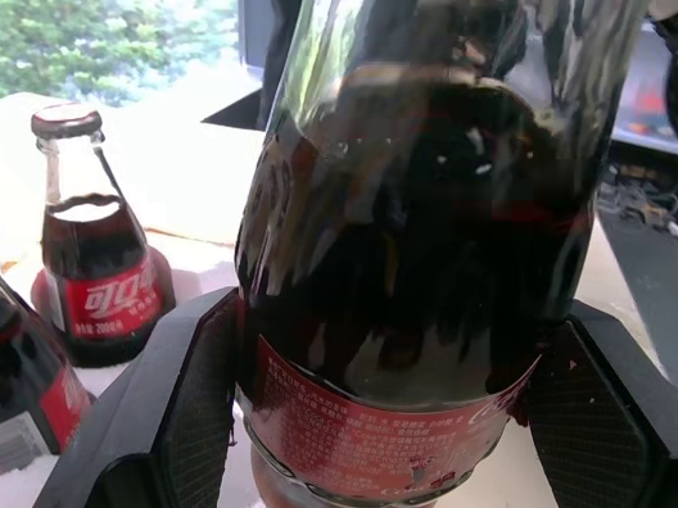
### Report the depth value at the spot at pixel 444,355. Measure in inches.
Close to 2.7in.

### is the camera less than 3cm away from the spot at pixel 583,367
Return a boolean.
False

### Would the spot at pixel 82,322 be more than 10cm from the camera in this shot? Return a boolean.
True

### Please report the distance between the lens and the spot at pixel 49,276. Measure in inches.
It's about 9.5in away.

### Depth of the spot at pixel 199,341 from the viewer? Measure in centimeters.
About 7.3cm.

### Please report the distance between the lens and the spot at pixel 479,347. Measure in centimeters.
I'd estimate 7.0cm.

